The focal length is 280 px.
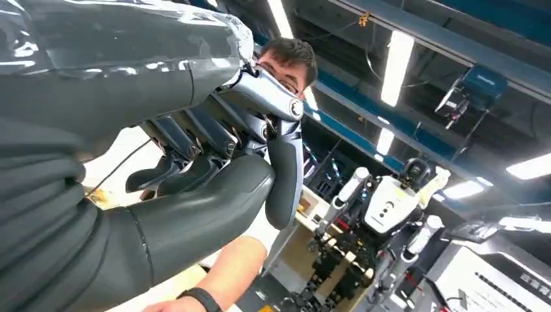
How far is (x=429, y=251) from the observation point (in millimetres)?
6046
